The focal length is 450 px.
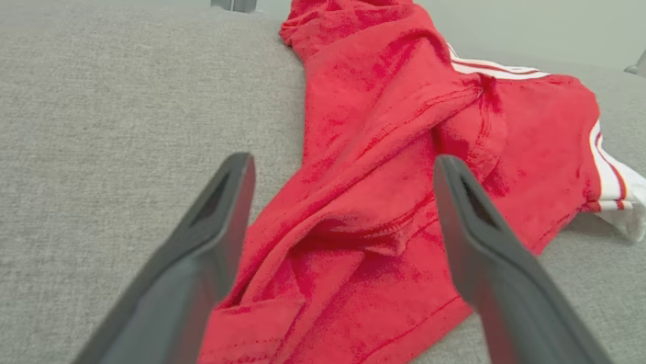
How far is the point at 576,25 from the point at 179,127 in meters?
0.991

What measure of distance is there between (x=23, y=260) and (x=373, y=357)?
0.466 feet

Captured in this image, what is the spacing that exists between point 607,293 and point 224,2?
674 millimetres

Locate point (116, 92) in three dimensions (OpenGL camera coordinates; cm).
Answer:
(-12.2, 5.3, -26.3)

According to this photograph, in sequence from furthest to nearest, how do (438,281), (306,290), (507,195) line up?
(507,195) → (438,281) → (306,290)

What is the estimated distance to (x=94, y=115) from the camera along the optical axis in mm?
244

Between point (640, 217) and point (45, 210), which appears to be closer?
point (45, 210)

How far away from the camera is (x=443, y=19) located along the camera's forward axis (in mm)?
845

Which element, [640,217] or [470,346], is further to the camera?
[640,217]

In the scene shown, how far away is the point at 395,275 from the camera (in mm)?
210

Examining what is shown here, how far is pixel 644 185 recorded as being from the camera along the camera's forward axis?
0.262 meters

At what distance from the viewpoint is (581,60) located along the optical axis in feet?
3.350

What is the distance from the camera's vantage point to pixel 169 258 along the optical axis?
7.8cm

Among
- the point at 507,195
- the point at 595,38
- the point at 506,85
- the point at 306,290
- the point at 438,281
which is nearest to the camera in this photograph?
the point at 306,290

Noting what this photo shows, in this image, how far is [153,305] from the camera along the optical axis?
0.230ft

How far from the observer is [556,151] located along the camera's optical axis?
0.897 ft

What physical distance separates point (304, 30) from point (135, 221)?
0.701 feet

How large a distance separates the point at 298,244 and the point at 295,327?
32 millimetres

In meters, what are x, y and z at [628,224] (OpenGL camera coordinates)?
(0.190, -0.027, -0.275)

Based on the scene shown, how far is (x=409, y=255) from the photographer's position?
0.717 ft

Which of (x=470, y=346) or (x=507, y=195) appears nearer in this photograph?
(x=470, y=346)

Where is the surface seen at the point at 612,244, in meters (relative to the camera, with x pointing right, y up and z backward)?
(0.177, -0.038, -0.271)

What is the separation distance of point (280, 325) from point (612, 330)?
0.182m
